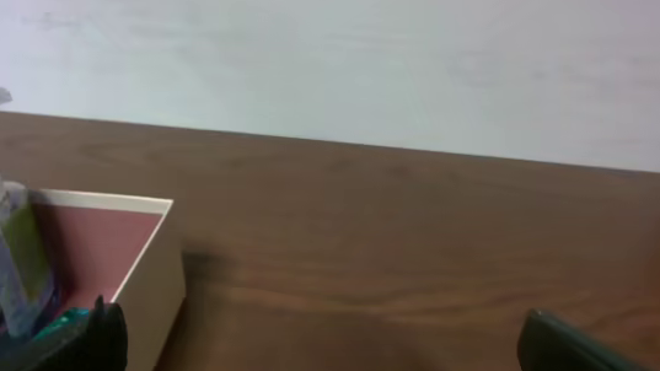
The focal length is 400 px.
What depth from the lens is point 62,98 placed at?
23.60 inches

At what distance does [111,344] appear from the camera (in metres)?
0.087

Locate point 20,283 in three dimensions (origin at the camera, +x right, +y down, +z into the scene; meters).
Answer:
(-0.197, 0.062, 0.246)

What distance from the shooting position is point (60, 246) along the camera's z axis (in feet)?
0.963

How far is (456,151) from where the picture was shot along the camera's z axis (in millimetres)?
619

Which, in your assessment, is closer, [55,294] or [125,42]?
[55,294]

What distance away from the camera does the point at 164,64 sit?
0.567m

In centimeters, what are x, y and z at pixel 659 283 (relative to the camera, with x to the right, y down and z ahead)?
(32.1, 9.6, 39.1)

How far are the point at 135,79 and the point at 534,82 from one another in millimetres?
571

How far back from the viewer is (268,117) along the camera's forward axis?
0.602m

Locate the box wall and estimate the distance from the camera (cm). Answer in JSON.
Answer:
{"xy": [151, 286], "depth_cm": 24.8}

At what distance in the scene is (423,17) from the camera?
52.6cm

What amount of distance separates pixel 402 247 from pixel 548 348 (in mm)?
322

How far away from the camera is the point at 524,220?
0.469 metres

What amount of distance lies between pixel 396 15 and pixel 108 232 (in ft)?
1.414

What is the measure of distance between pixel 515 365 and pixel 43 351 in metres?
0.311

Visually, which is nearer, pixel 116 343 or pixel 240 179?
pixel 116 343

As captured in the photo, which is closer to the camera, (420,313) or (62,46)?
(420,313)
